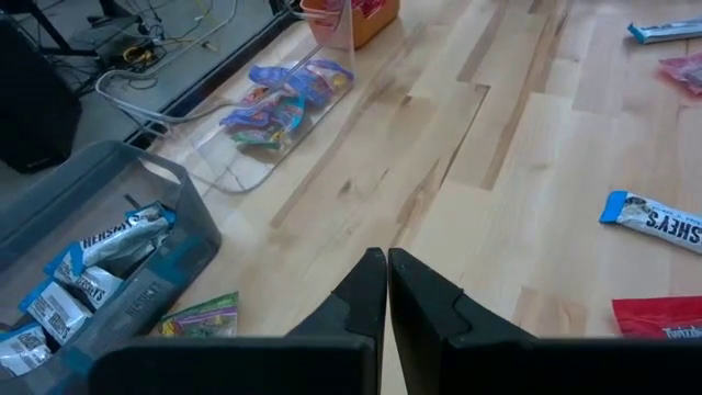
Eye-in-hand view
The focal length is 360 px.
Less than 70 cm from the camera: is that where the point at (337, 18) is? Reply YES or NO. YES.
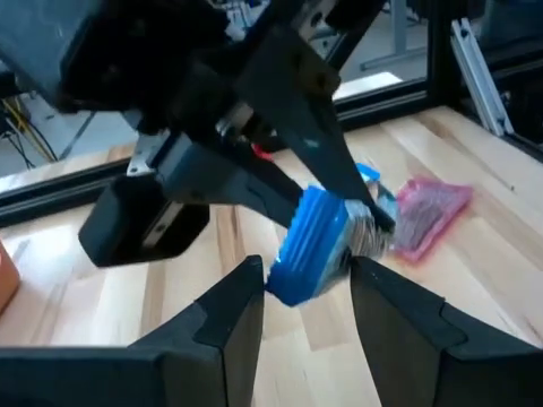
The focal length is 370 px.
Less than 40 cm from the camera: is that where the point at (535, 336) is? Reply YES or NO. YES.
